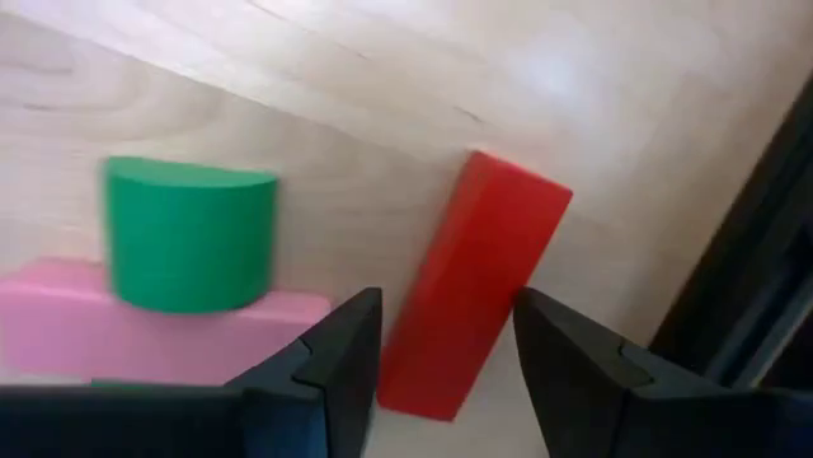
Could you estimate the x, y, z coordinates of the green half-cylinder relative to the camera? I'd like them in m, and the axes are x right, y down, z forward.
(-0.051, 0.001, 0.096)

